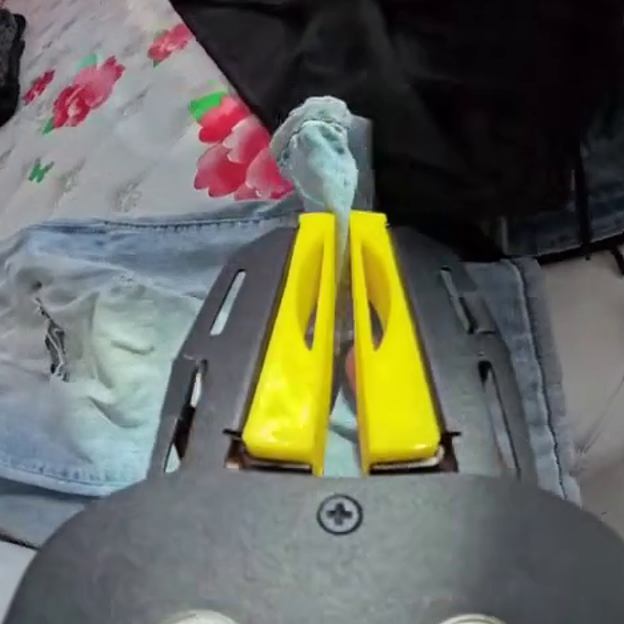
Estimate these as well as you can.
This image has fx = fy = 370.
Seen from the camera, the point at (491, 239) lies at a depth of 9.4 inches.
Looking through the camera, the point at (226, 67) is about 14.7 inches away.
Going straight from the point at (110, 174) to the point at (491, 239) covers 16.4 inches.
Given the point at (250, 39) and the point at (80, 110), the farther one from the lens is the point at (80, 110).
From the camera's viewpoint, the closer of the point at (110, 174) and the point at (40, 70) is the point at (110, 174).
